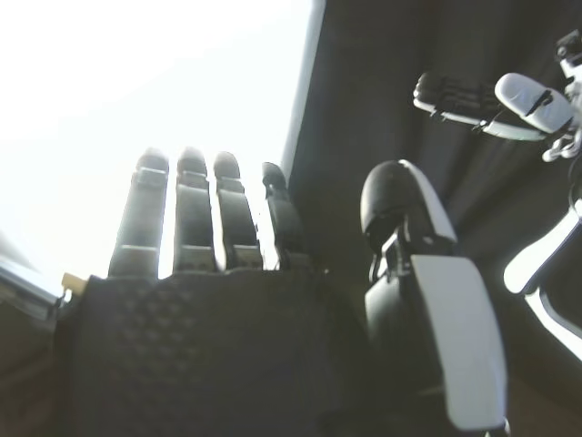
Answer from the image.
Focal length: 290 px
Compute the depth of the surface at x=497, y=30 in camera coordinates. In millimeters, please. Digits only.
641
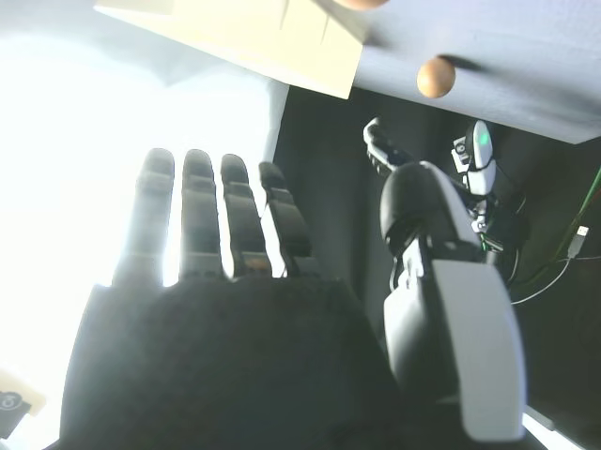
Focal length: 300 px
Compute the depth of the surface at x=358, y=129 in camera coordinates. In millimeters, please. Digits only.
887
